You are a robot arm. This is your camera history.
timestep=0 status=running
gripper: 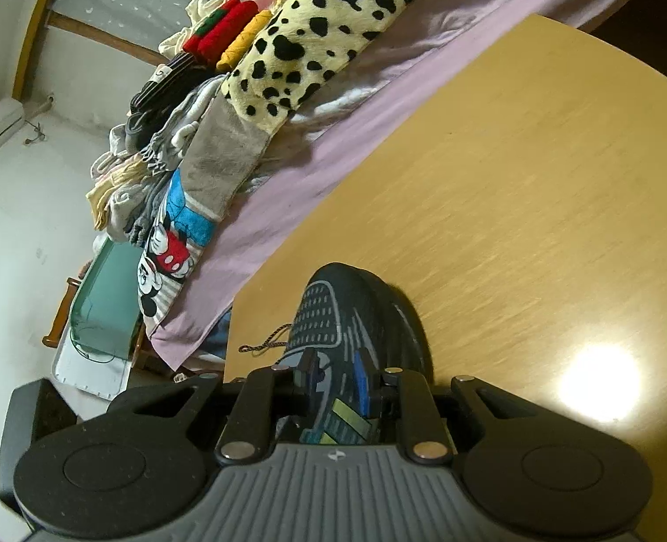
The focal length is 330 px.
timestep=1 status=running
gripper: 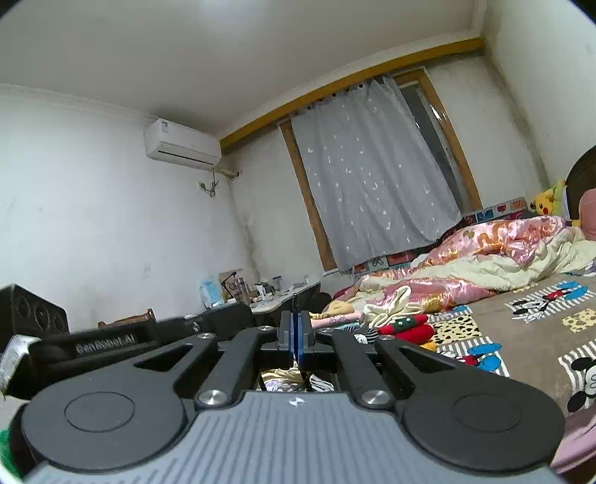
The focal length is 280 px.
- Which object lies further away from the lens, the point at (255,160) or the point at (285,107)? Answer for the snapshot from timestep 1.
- I think the point at (255,160).
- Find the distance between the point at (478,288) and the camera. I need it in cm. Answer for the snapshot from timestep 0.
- About 19.7 centimetres from the camera.
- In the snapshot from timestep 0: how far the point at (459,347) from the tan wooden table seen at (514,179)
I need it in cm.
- I get 12.4 centimetres.
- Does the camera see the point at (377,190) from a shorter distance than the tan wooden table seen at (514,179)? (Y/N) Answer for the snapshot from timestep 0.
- N
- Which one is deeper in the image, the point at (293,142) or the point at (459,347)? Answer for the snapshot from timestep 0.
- The point at (293,142), I'd say.
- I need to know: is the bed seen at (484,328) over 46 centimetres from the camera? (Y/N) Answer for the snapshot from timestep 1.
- Y
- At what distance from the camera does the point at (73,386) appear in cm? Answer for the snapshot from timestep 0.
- It's 106.6 centimetres away.
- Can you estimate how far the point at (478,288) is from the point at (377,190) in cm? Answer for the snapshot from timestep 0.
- Best guess: 17.5 centimetres.
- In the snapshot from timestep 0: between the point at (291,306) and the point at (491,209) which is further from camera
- Looks like the point at (291,306).
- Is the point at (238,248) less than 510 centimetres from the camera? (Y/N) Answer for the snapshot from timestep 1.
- Y
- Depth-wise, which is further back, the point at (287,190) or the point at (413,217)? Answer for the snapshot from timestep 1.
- I'd go with the point at (287,190).
